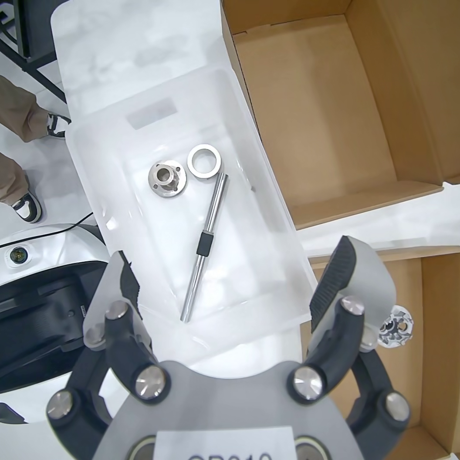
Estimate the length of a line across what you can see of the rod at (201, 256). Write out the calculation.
Real span ≈ 22.8 cm
Edges: (184, 322), (223, 173)
Span in pixels = √((223 − 184)² + (322 − 173)²) = 154 px
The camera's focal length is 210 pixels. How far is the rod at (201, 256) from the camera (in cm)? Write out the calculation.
Depth = focal length × real span ÷ span in pixels = 210 × 22.8 ÷ 154 = 31.1 cm
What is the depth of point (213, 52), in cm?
31.2
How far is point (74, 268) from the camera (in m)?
0.60
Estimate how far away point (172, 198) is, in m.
0.31
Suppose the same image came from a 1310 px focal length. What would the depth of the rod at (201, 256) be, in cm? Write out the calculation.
Depth = focal length × real span ÷ span in pixels = 1310 × 22.8 ÷ 154 = 193.9 cm
